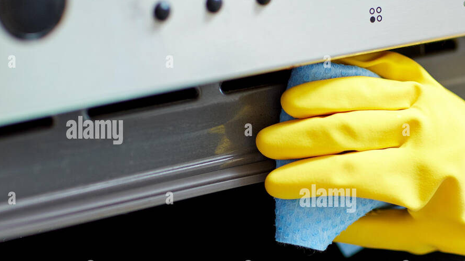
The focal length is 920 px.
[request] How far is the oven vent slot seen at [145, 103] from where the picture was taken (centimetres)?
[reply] 51.2 cm
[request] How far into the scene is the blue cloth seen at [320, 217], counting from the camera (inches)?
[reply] 21.0 in
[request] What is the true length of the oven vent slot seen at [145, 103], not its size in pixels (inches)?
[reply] 2.5 in
